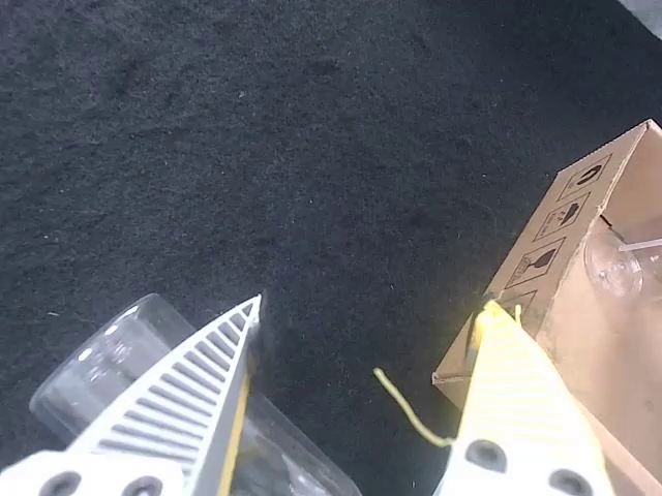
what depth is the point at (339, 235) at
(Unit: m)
0.193
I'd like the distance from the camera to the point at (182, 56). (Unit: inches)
7.8
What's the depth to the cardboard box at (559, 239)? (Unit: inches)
7.5
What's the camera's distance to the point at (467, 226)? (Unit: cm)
21.7
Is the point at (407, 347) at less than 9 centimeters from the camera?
no
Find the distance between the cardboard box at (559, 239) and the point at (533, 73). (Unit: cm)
13.4
